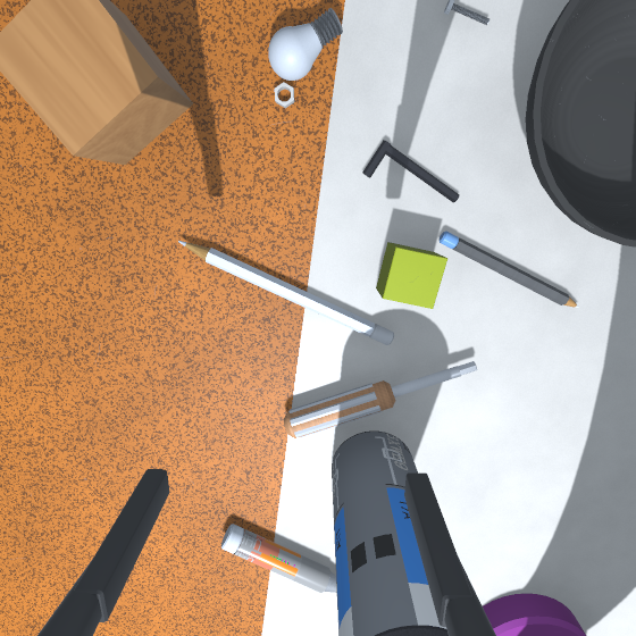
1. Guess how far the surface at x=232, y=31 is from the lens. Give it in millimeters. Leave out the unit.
207
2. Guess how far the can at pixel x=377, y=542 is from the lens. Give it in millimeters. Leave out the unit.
180
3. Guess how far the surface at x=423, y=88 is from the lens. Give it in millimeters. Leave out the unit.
214
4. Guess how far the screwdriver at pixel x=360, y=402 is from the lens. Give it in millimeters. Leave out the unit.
243
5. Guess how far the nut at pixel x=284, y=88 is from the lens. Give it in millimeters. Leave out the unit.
211
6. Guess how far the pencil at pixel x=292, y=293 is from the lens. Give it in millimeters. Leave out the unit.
235
